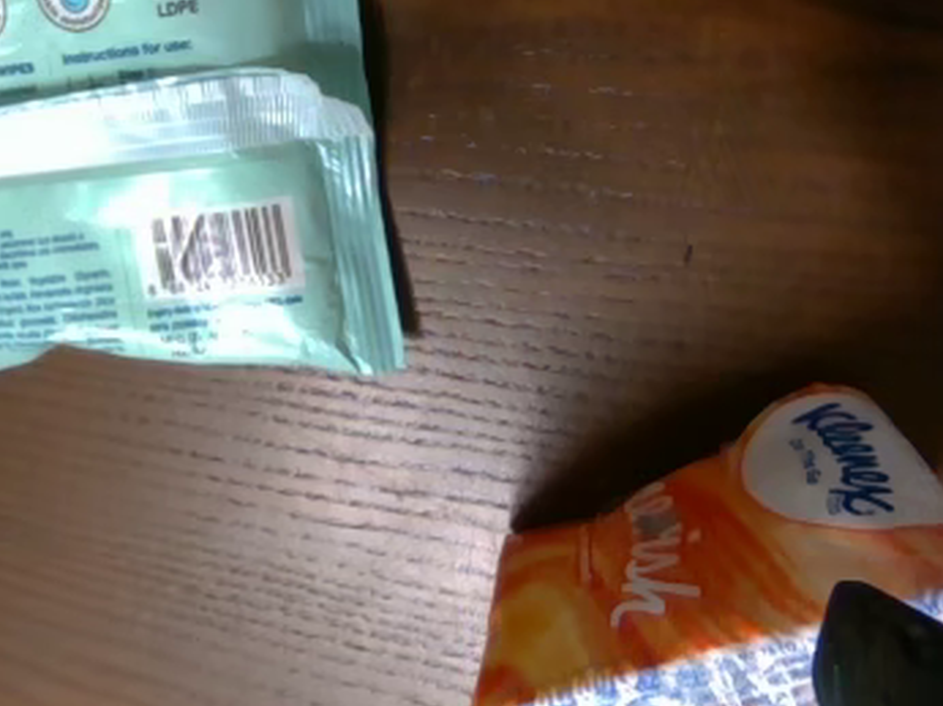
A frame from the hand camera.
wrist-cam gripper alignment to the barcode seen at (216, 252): Left: 2.6 centimeters / up: 2.2 centimeters
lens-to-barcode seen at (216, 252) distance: 15.3 centimeters
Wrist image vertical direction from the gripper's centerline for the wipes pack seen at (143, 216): Up
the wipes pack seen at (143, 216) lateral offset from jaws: Left: 3.8 centimeters
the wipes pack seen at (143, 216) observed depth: 15.2 centimeters
